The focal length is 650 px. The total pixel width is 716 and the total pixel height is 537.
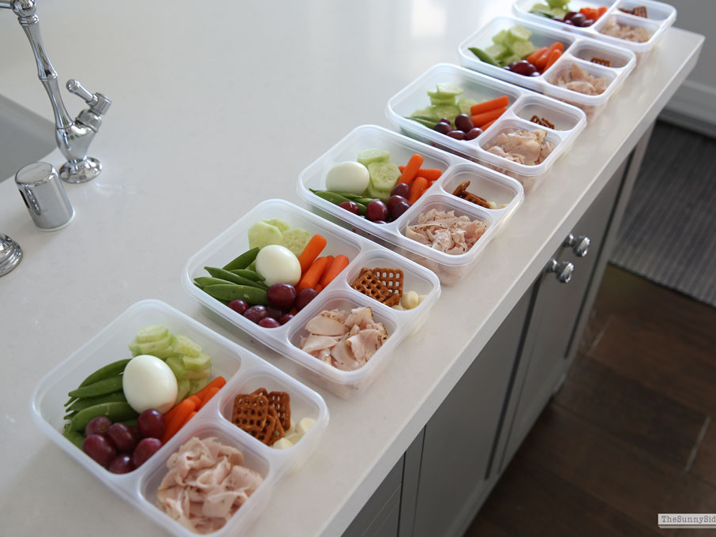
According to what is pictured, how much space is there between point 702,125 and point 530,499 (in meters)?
1.80

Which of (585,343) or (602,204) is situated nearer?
(602,204)

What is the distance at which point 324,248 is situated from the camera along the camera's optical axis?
2.98 ft

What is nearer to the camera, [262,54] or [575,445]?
[262,54]

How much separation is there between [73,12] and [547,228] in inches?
44.7

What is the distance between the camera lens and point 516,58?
1.23 m

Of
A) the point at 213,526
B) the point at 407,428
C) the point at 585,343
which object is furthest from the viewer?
the point at 585,343

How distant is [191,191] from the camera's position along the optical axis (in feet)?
3.45

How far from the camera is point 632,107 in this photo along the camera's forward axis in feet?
3.87

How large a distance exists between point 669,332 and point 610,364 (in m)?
0.24

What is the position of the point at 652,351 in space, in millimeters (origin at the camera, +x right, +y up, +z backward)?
(898, -254, -1973)

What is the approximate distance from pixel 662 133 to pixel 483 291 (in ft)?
7.04

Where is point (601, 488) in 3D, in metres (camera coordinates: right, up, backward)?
(0.63, -0.57, -1.68)

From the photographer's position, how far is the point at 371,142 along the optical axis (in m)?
1.09

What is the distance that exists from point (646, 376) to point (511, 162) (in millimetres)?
1206

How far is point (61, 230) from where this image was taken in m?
1.01

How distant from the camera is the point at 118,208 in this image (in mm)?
1036

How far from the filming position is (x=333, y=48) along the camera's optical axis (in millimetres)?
1361

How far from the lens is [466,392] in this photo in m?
1.07

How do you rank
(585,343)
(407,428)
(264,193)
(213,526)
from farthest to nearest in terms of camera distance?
(585,343) > (264,193) > (407,428) > (213,526)

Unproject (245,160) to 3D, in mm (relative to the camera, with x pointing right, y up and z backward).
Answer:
(-188, 181, -1099)

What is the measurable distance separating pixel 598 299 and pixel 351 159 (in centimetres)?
134

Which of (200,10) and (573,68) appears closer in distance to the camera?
(573,68)
